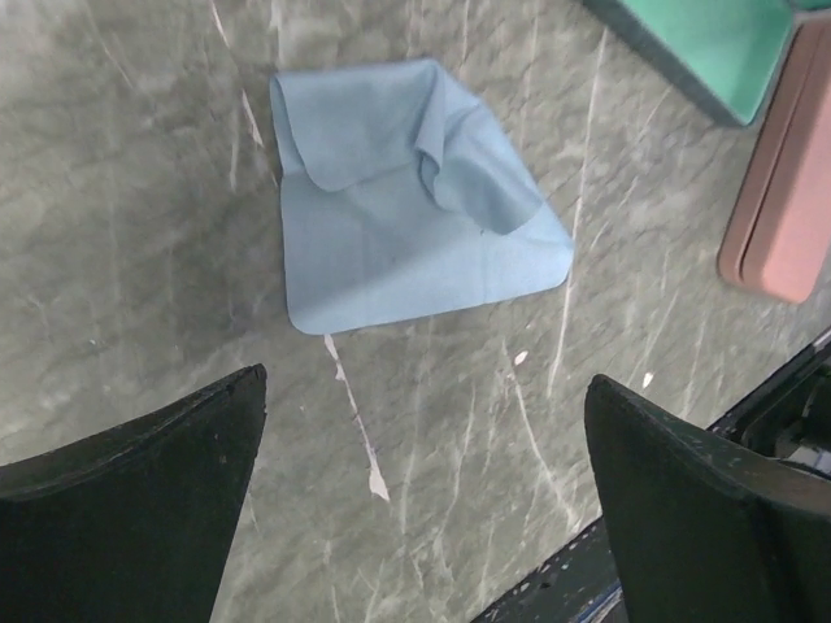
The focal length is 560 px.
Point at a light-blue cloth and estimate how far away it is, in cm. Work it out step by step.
Pixel: (426, 234)
Edges: (410, 61), (433, 313)
Apparent size = √((433 - 410)² + (313 - 61)²) = 253 px
Actual size ≈ 9.6 cm
Distance = focal length · actual size / apparent size = 560 · 9.6 / 253 = 21.2 cm
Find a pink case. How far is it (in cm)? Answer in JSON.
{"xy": [825, 107], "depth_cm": 31.3}
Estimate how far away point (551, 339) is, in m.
0.280
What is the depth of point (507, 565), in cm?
30.5
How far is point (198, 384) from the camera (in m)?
0.189
